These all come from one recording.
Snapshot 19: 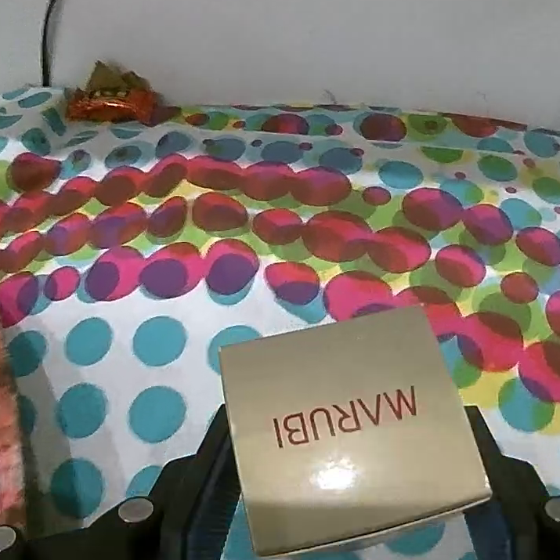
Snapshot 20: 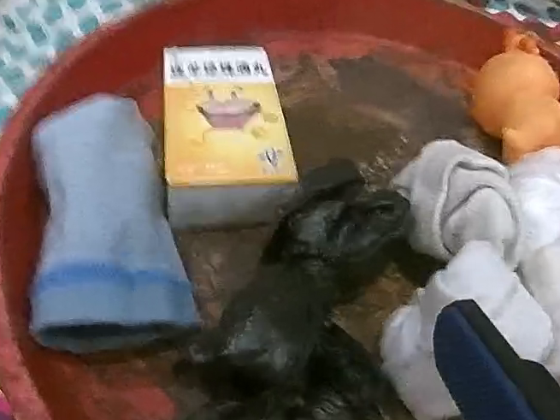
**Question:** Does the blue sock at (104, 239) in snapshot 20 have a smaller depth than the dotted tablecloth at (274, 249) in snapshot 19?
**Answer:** Yes

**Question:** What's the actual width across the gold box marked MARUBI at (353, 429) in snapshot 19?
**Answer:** Approximately 0.043m

